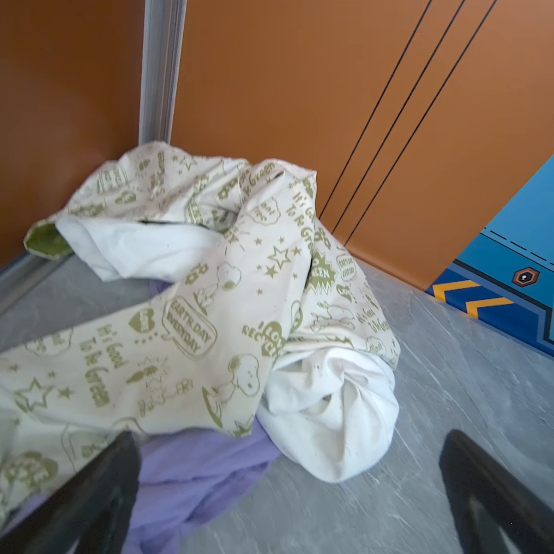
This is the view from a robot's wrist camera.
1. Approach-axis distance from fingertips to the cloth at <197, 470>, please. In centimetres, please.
10.0 cm.
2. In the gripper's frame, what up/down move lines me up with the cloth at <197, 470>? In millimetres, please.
163 mm down.
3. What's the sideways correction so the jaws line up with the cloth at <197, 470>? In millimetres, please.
79 mm to the left.
